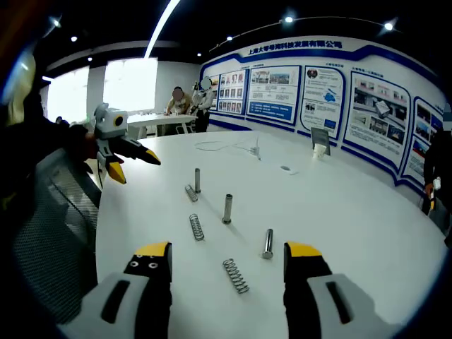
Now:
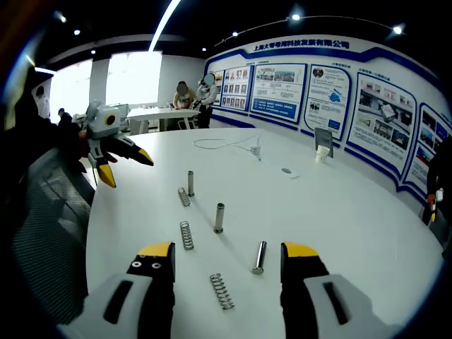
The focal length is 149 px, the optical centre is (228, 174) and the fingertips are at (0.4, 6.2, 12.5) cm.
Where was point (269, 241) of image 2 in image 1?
[274, 229]
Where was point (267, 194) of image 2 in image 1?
[269, 189]
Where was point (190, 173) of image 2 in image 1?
[197, 170]
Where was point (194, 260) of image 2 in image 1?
[205, 249]
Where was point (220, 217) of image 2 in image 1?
[229, 208]
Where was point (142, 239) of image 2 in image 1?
[153, 233]
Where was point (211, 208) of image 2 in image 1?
[218, 202]
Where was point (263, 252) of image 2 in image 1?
[271, 238]
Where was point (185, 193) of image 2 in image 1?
[192, 189]
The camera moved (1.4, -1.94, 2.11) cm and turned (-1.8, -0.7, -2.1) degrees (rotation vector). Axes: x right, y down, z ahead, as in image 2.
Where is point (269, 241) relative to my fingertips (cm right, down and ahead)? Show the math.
Same point in image 1: (274, 229)
Lens distortion: too large to triangulate
Depth ≈ 23.5 cm
Right of the camera ≈ 7.1 cm
Down from the camera ≈ 11.8 cm
From the fingertips = (right, down, depth) - fingertips = (7.1, 11.8, 23.5) - (0.4, 6.2, 12.5) = (6.7, 5.6, 11.0) cm
Would the fingertips close on that exact spot? no
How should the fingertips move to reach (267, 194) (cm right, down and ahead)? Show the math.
Same point in image 1: (269, 189)
Lens distortion: small
Corrected for the turn = (269, 189) rotated by (1.8, 0.7, 2.1) degrees = (270, 186)
Parallax in y = 186 - 194 = -8 px, too small to triangulate
Depth ≈ 36.6 cm
Right of the camera ≈ 9.7 cm
Down from the camera ≈ 5.2 cm
From the fingertips = (right, down, depth) - fingertips = (9.7, 5.2, 36.6) - (0.4, 6.2, 12.5) = (9.3, -1.0, 24.1) cm
Would the fingertips close on that exact spot? no
